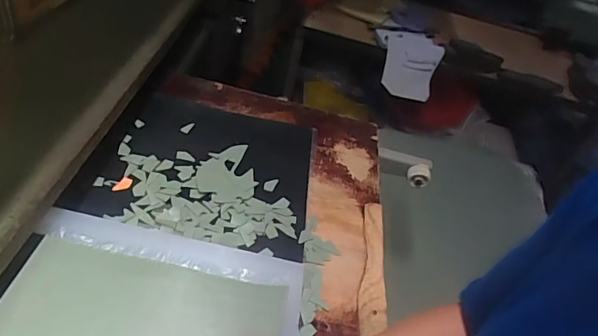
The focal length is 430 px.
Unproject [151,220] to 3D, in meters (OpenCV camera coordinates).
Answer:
(-0.187, 0.067, 0.551)

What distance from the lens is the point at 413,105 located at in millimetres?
1567

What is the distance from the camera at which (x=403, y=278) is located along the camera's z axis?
1.31 m

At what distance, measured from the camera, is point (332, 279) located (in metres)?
0.55

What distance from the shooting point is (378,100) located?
5.221ft

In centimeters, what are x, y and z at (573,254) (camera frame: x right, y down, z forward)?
(16.2, 5.1, 25.7)

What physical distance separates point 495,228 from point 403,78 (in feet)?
1.82

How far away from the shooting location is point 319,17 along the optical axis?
4.721 ft

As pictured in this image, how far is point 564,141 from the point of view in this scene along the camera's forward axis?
6.477 ft

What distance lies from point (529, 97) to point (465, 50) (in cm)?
40.6

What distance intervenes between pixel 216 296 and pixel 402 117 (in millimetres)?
1260

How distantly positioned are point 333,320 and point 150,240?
23.2cm

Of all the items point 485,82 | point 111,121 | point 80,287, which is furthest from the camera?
point 485,82

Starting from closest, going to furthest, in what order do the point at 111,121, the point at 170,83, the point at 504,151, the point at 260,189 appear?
1. the point at 111,121
2. the point at 260,189
3. the point at 170,83
4. the point at 504,151

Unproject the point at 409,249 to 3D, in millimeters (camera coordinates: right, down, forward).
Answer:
(345, 255, 1356)

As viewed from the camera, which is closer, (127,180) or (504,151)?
(127,180)

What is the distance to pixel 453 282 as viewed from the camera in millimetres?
1301

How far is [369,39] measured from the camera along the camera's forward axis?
4.897 ft

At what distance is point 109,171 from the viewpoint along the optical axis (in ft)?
1.91

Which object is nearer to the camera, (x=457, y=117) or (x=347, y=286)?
(x=347, y=286)

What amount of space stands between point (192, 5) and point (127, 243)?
0.53m

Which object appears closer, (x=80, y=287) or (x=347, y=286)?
(x=80, y=287)

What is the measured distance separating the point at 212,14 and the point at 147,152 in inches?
20.20
